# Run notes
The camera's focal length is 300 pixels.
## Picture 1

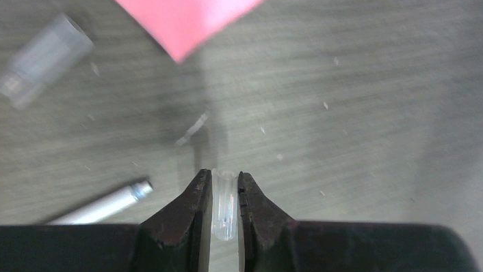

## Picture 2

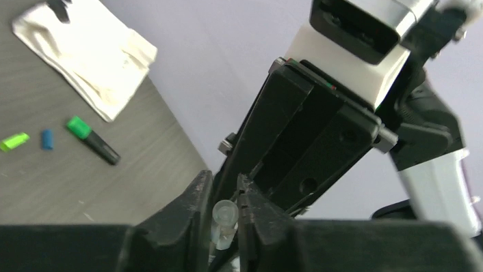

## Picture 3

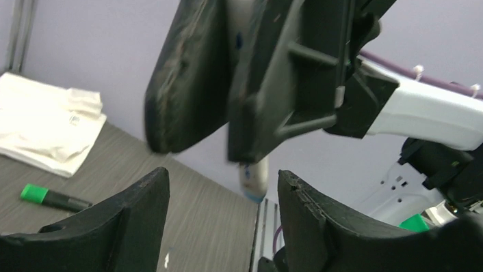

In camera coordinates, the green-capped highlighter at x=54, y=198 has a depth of 460 mm.
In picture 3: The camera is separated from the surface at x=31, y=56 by 722 mm.
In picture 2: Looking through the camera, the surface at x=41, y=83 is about 461 mm away.
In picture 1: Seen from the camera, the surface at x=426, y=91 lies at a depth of 208 mm.
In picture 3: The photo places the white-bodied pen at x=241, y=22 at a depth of 83 mm.
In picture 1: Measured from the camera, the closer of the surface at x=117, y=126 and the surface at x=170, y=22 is the surface at x=170, y=22.
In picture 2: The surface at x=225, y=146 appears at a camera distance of 222 mm.
